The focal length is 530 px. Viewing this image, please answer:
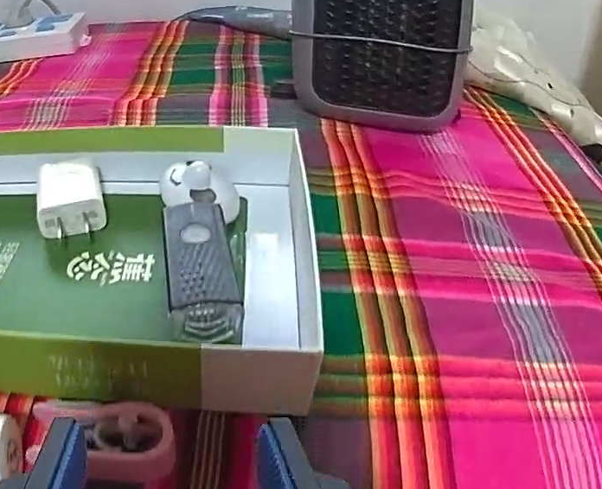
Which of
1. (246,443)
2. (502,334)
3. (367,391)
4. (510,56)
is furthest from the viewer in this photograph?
(510,56)

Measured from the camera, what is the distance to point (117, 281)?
0.218 metres

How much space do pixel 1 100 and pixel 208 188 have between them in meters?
0.229

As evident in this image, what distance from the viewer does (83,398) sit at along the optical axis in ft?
0.552

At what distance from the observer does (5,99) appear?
0.357 m

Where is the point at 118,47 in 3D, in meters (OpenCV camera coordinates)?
(-0.167, -0.195, 0.471)

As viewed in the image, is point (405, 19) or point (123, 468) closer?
point (123, 468)

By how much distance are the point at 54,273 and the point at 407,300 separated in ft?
0.516

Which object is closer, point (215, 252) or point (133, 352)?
point (133, 352)

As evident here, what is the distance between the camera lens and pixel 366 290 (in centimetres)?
23.3

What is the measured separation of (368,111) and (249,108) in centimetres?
8.0

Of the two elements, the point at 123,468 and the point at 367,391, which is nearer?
the point at 123,468

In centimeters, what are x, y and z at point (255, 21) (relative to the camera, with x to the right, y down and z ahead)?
(-3.6, -22.5, 50.5)

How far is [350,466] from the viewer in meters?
0.167

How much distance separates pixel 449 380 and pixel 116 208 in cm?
17.8

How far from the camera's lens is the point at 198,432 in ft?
0.557

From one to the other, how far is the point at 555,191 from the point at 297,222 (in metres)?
0.200

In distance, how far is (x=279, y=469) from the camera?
0.311 feet

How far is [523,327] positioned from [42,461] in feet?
0.680

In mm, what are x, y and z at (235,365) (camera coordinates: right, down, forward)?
(-19, 37, 159)

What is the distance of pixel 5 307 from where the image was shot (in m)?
0.199

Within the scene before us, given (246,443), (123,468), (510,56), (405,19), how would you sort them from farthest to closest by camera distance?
(510,56)
(405,19)
(246,443)
(123,468)

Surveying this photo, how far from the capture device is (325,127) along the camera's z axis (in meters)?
0.350
